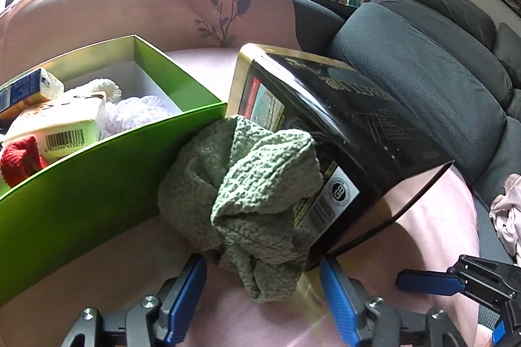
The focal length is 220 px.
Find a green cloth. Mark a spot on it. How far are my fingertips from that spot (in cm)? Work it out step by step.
Where the fingertips would meet: pixel (265, 260), depth ≈ 13.1 cm
Green cloth: pixel (233, 185), depth ≈ 9.1 cm
Forward = object depth − fingertip depth = 9.1 − 13.1 = -4.0 cm
Right of the fingertips ≈ -1.3 cm
Down from the fingertips ≈ -4.1 cm
Total distance = √(forward² + right² + down²) = √((-4.0)² + (-1.3)² + (-4.1)²) = 5.9 cm
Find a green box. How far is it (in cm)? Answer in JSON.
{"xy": [95, 194], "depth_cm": 8.5}
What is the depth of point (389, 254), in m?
0.168
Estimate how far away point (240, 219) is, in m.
0.091
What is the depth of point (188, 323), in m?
0.084
